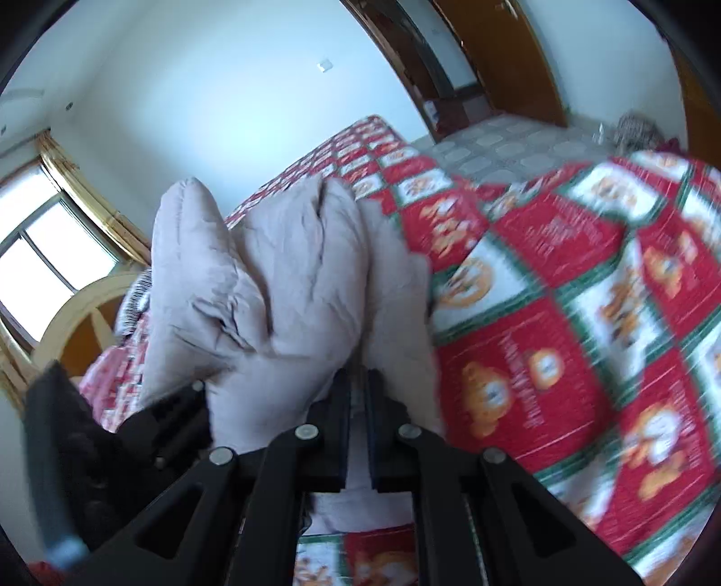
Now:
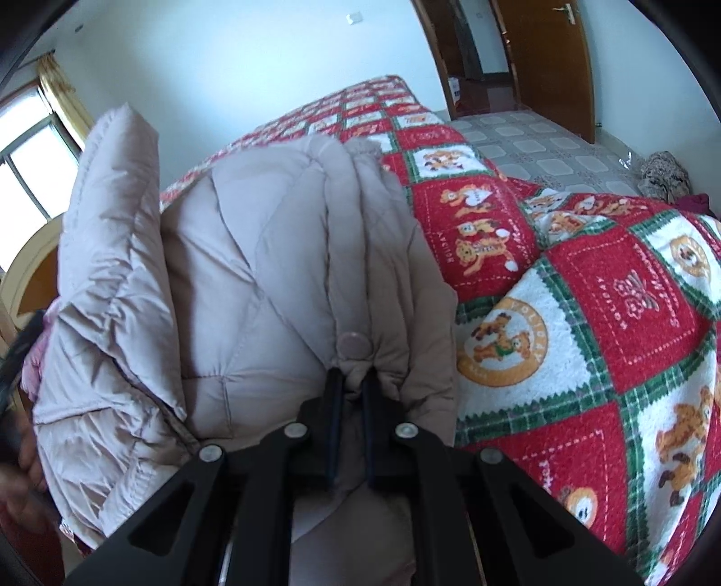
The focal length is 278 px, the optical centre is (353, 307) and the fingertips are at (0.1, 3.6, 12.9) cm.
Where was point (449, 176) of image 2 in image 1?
[425, 197]
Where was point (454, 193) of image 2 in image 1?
[430, 207]
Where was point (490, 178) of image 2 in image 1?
[454, 189]
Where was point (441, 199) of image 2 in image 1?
[421, 215]
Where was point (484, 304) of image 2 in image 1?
[455, 269]
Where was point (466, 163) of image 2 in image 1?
[437, 183]
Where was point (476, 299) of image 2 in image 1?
[449, 267]
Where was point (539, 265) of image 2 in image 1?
[486, 235]
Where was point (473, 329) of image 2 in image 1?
[448, 283]
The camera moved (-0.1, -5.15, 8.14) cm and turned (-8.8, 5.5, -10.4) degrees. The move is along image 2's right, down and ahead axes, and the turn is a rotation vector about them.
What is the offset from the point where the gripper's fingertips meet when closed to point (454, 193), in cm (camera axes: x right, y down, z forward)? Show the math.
In image 1: (430, 207)
Lens distortion: noticeable, but triangulation still works here
With the camera's turn undone = (430, 207) rotated by (8.8, -5.5, 10.4) degrees = (427, 173)
Parallax in x = 427 − 454 = -27 px
Pixels from centre = 427 − 353 = 74 px
Depth = (focal length × move right − pixels from centre × move ahead) / parallax = (278 × (-0.1) − 74 × 8.14) / (-27) = (-27.8 − 602.36) / (-27) = -630.16 / (-27) = 23.3 cm
Right of the camera ≈ 9.6 cm
Down from the camera ≈ -10.8 cm
Offset = (right, down, depth) − fingertips = (9.6, -10.8, 23.3) − (0.1, 3.6, 12.9) = (9.5, -14.4, 10.4) cm
Between the fingers? no
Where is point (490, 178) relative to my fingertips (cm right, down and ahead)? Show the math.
In image 1: (454, 189)
Lens distortion: too large to triangulate
Estimated depth ≈ 22.7 cm
Right of the camera ≈ 13.5 cm
Down from the camera ≈ -12.8 cm
Offset = (right, down, depth) − fingertips = (13.5, -12.8, 22.7) − (0.1, 3.6, 12.9) = (13.4, -16.4, 9.8) cm
Between the fingers? no
